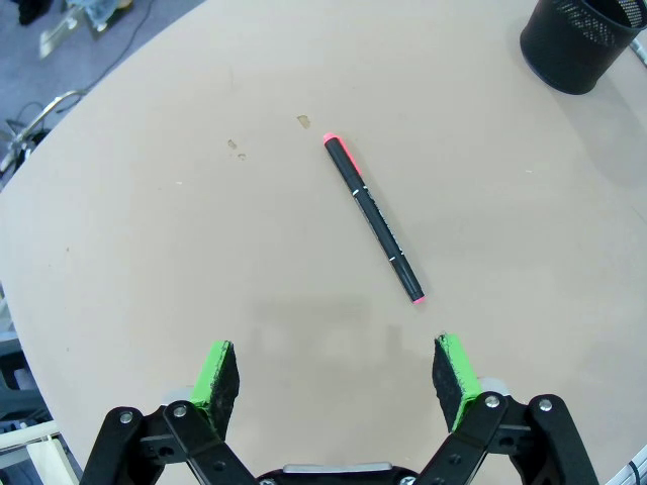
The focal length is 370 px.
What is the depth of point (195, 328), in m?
0.26
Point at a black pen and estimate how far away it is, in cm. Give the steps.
Position in the image: (374, 216)
Edge pixels: (328, 134), (421, 300)
Size in pixels = √((421 − 328)² + (300 − 134)²) = 190 px
True size ≈ 13.6 cm
Depth = focal length × true size / size in pixels = 370 × 13.6 / 190 = 26.5 cm
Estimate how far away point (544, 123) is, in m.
0.24
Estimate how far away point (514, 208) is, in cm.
23.7
